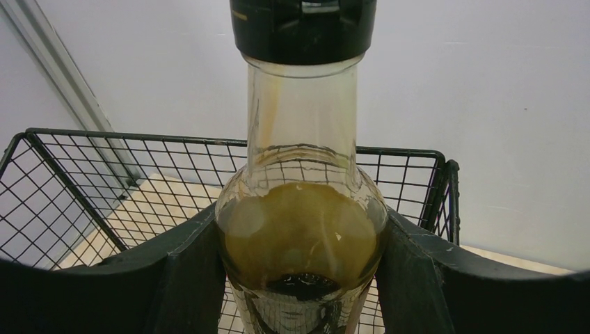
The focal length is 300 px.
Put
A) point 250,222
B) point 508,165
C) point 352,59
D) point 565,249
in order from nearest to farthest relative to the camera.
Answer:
point 352,59 < point 250,222 < point 508,165 < point 565,249

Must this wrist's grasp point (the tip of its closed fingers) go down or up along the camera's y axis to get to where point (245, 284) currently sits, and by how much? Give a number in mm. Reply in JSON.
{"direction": "down", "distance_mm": 19}

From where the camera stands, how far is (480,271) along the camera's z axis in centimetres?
6.4

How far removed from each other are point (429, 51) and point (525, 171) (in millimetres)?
154

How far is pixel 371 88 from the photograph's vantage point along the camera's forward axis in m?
0.291

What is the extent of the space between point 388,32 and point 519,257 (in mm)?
305

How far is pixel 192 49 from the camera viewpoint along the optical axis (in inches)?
13.13

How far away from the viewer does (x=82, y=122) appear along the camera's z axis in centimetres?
44.9

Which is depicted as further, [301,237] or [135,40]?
[135,40]

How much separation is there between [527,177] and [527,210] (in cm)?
4.6

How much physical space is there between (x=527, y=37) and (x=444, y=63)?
0.058m

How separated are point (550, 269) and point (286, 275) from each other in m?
0.386

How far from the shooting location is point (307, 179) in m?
0.086

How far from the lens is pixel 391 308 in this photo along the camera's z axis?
0.108 m

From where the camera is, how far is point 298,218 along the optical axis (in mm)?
88

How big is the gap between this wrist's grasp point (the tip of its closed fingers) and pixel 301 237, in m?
0.061

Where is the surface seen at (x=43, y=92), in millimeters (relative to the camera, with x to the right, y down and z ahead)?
(-349, -101, 404)

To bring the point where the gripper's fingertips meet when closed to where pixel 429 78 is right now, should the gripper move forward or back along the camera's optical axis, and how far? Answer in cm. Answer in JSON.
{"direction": "forward", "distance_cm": 11.7}

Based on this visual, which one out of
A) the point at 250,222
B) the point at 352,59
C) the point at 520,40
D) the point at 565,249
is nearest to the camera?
the point at 352,59

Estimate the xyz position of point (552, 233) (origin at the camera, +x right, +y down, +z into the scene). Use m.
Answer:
(0.272, 0.071, 0.319)

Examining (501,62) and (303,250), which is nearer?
(303,250)

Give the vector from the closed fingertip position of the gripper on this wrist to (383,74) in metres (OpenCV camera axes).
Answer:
(0.077, -0.105, 0.128)

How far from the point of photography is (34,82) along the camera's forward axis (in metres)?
0.393

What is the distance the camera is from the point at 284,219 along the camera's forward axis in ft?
0.290

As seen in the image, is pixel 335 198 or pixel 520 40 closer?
pixel 335 198

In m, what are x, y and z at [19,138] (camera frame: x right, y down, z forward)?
(-0.178, -0.018, 0.188)

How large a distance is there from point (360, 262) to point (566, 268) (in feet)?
1.256
